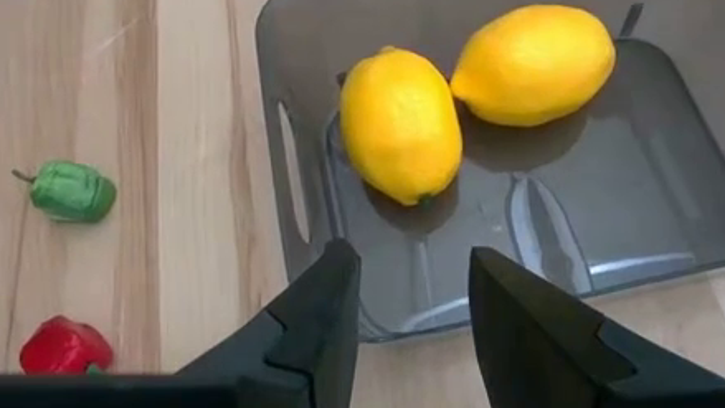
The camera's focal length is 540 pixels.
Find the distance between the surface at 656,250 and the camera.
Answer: 22.4 cm
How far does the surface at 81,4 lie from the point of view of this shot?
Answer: 32.7 cm
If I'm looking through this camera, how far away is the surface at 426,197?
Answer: 22.5 cm
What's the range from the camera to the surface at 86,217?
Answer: 26.0 cm
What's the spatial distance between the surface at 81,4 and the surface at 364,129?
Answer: 23.1 cm
